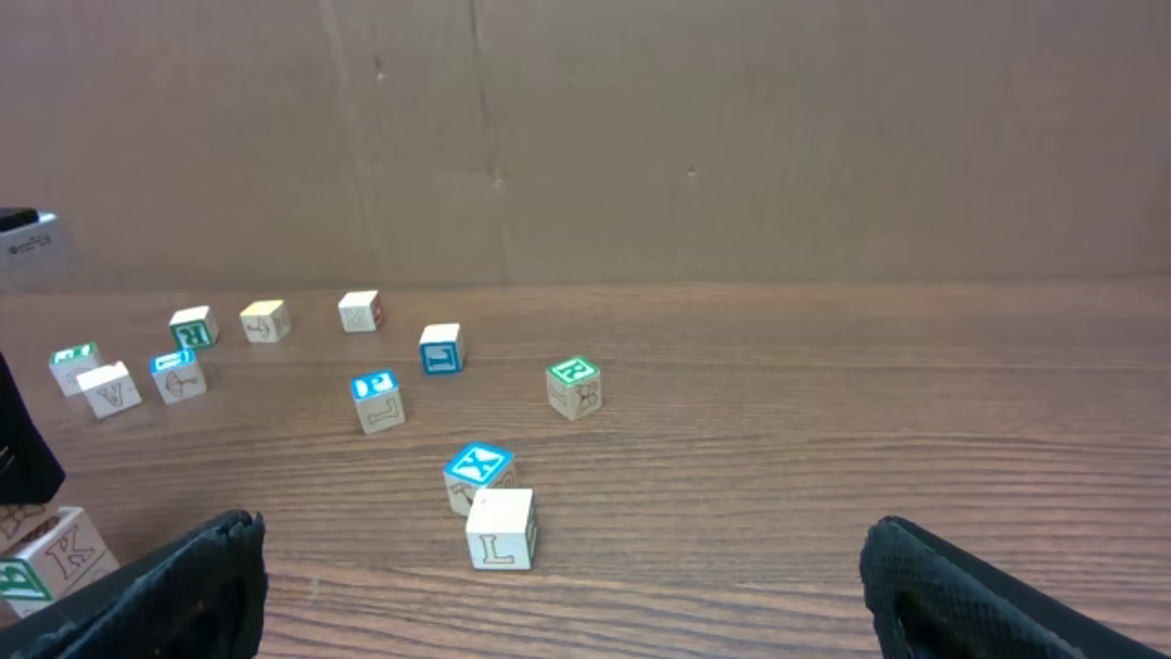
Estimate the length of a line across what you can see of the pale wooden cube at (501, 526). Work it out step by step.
Actual size ≈ 3.9 cm
Edge pixels: (501, 489), (501, 568)
Size in pixels = 568 - 489 = 79 px
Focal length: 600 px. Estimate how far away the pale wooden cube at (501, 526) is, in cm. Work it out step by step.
Distance from the camera = focal length × actual size / size in pixels = 600 × 3.9 / 79 = 29.6 cm
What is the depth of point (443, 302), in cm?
61.8
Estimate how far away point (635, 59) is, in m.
0.532
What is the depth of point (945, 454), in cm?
36.2
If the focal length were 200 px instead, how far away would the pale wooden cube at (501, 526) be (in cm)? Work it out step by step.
Distance from the camera = focal length × actual size / size in pixels = 200 × 3.9 / 79 = 9.9 cm
